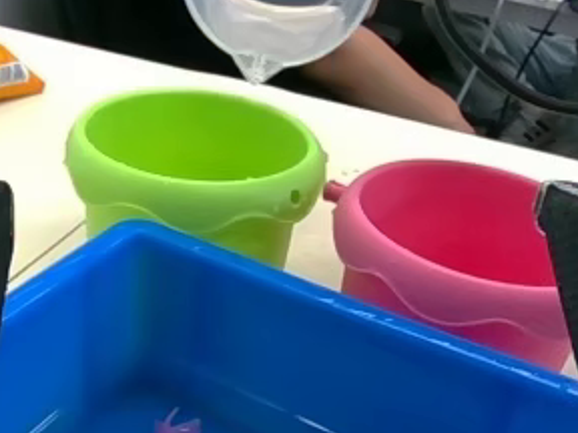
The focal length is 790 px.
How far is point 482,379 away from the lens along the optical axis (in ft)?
0.844

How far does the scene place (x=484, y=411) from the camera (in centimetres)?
26.0

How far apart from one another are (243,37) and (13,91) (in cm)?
28.6

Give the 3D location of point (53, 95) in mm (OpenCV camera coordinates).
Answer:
(-196, -101, 644)

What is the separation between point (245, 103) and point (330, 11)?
2.41 inches

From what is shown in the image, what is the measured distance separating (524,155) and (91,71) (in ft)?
1.232

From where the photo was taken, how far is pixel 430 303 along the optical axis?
0.285 meters

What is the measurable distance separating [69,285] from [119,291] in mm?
32

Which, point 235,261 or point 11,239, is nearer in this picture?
point 11,239

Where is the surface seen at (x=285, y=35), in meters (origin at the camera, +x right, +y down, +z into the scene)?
(-0.002, -0.092, 0.405)

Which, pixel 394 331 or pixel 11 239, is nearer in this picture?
pixel 11 239

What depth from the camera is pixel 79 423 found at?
0.941 ft

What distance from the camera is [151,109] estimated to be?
39.5 centimetres

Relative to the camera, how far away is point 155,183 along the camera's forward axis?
1.039 feet

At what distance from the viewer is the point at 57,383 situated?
0.899 feet

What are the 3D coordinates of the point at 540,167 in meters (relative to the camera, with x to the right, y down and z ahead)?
(0.179, -0.035, 0.577)

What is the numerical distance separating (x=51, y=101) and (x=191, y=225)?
1.196ft

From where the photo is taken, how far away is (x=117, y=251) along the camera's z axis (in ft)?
0.946

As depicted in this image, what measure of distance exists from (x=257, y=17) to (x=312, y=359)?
198 millimetres

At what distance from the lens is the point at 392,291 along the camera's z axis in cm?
29.3
